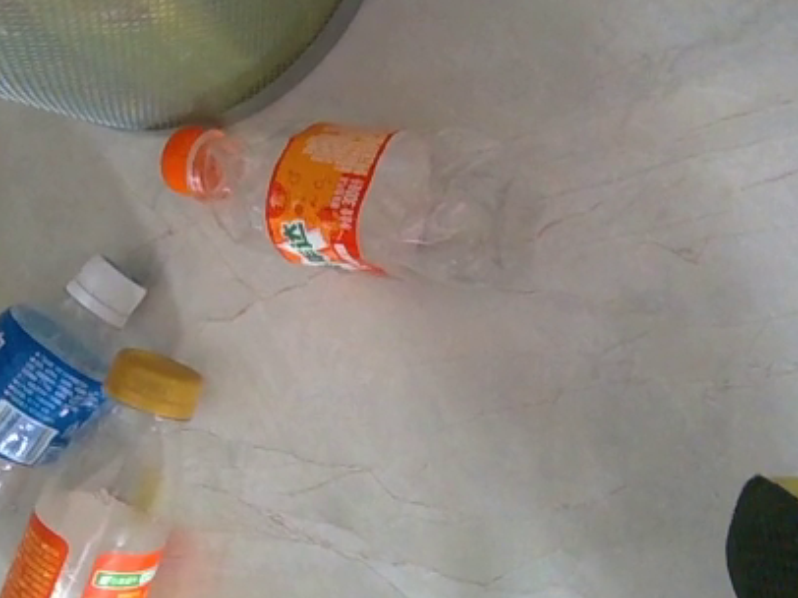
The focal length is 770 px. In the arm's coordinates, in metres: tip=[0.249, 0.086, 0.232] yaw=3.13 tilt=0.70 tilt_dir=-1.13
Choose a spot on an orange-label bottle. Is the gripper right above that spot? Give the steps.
Orange-label bottle: pixel (325, 174)
Where the gripper would land: (542, 404)
Gap right in the image ≈ -0.067 m
Gap up in the image ≈ 0.085 m
Image right, in the arm's axes = (cos(yaw), sin(yaw)) = (cos(3.13), sin(3.13)) = (-1.000, 0.012)
Image up, in the arm's axes = (-sin(yaw), cos(yaw)) = (-0.012, -1.000)
Move = gap right * image right + gap up * image up = -0.067 * (-1.000, 0.012) + 0.085 * (-0.012, -1.000) = (0.066, -0.086) m
Goal = tip + move = (0.249, 0.086) + (0.066, -0.086) = (0.315, 0.000) m
Length of the move = sqrt(0.066^2 + (-0.086)^2) = 0.108 m
Lined up (within 0.02 m)? 0.108 >= 0.02, so no
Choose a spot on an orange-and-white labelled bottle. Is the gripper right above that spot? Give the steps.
Orange-and-white labelled bottle: pixel (89, 557)
Where the gripper would land: (542, 404)
Gap right in the image ≈ -0.172 m
Gap up in the image ≈ -0.059 m
Image right, in the arm's axes = (cos(yaw), sin(yaw)) = (cos(3.13), sin(3.13)) = (-1.000, 0.012)
Image up, in the arm's axes = (-sin(yaw), cos(yaw)) = (-0.012, -1.000)
Move = gap right * image right + gap up * image up = -0.172 * (-1.000, 0.012) + (-0.059) * (-0.012, -1.000) = (0.173, 0.057) m
Goal = tip + move = (0.249, 0.086) + (0.173, 0.057) = (0.422, 0.143) m
Length of the move = sqrt(0.173^2 + 0.057^2) = 0.182 m
Lined up (within 0.02 m)? 0.182 >= 0.02, so no
